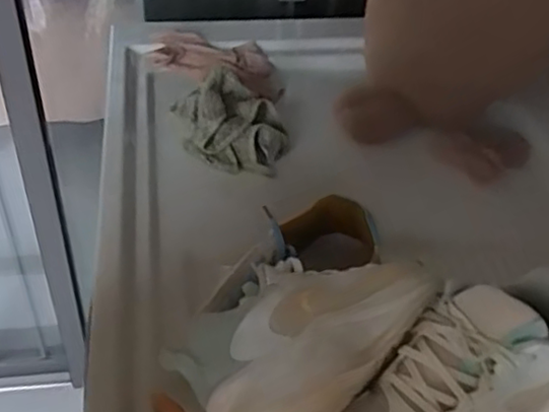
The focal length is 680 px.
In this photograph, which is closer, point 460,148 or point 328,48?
point 460,148

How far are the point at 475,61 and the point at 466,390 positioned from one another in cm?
43.1

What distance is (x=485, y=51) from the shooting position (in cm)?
76.0

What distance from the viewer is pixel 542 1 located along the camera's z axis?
2.379ft

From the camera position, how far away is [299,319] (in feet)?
1.450

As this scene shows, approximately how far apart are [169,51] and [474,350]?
0.585 metres

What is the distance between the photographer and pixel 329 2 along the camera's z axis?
3.281 ft

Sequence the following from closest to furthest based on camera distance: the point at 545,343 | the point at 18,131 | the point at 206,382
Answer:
1. the point at 206,382
2. the point at 545,343
3. the point at 18,131

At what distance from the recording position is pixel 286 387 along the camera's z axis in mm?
391

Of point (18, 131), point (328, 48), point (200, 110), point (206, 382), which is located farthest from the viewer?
point (18, 131)

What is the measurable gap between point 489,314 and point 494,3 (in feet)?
1.274

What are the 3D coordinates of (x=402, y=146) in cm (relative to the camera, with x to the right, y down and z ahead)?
(15.4, -7.1, 82.1)

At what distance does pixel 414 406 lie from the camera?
464mm

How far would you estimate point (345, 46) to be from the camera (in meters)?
0.937

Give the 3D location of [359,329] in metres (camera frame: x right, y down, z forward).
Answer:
(0.056, 0.081, 0.449)

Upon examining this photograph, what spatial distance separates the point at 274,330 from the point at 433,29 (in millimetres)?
458

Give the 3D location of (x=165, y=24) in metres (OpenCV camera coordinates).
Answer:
(-0.147, -0.245, 0.926)

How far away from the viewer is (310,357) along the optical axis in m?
0.409

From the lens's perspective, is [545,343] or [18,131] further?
[18,131]

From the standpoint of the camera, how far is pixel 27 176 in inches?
59.61

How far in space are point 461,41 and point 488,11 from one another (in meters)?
0.041

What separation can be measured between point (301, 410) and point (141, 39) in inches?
24.91

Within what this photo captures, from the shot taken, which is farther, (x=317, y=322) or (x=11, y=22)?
(x=11, y=22)
